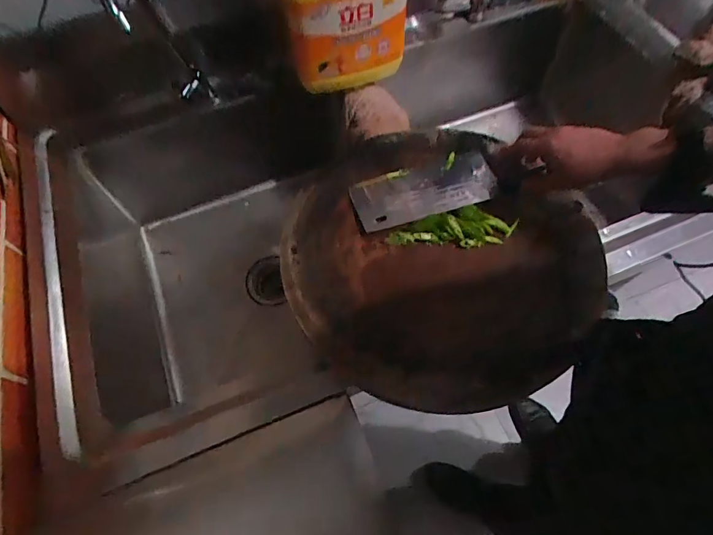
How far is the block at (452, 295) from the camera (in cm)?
58.1
